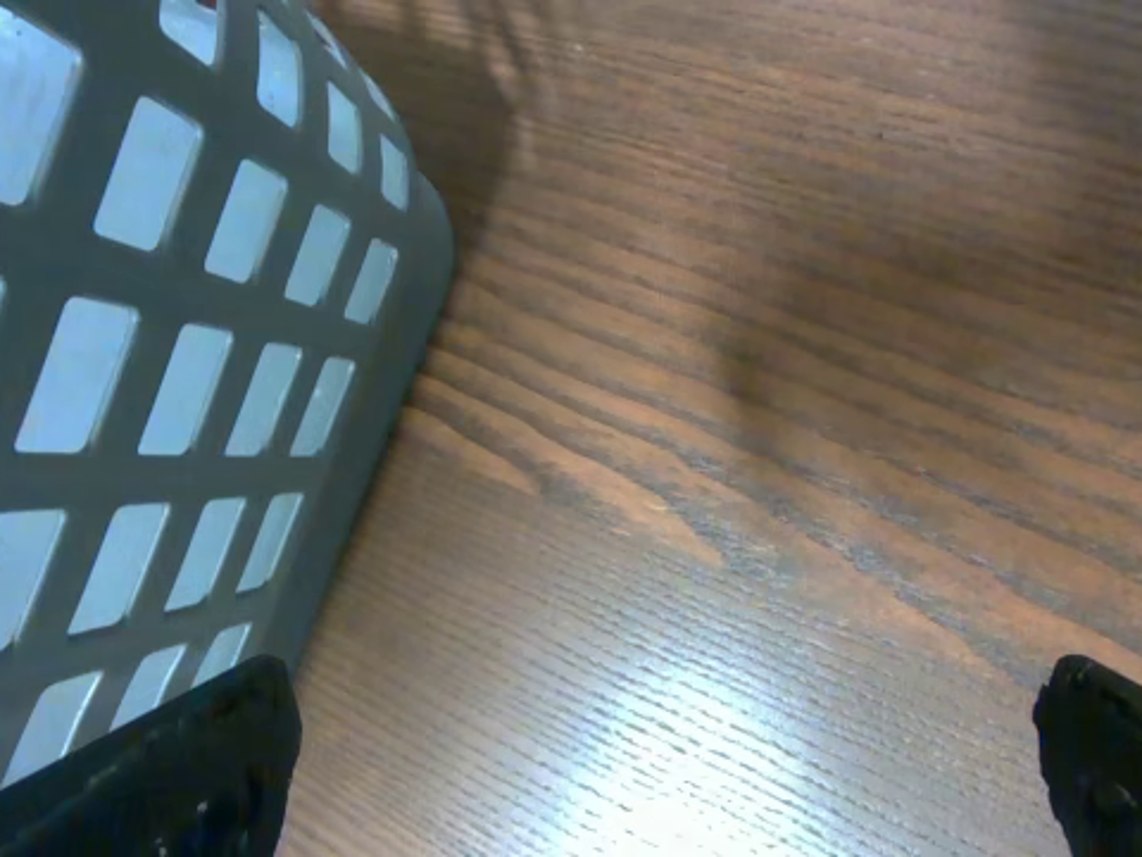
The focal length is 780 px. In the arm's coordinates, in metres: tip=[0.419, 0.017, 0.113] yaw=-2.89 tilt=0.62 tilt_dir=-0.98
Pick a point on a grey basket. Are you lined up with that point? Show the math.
Grey basket: pixel (174, 241)
Spot straight below the gripper: (752, 607)
Gap right in the image ≈ -0.080 m
Gap up in the image ≈ 0.067 m
Image right, in the arm's axes = (cos(yaw), sin(yaw)) = (cos(-2.89), sin(-2.89)) = (-0.969, -0.249)
Image up, in the arm's axes = (-sin(yaw), cos(yaw)) = (0.249, -0.969)
Move = gap right × image right + gap up × image up = -0.080 × (-0.969, -0.249) + 0.067 × (0.249, -0.969) = (0.094, -0.045) m
Goal = tip + move = (0.419, 0.017) + (0.094, -0.045) = (0.513, -0.028) m
Length of the move = √(0.094² + (-0.045)²) = 0.104 m
Lined up (within 0.02 m)? 0.104 ≥ 0.02, so no
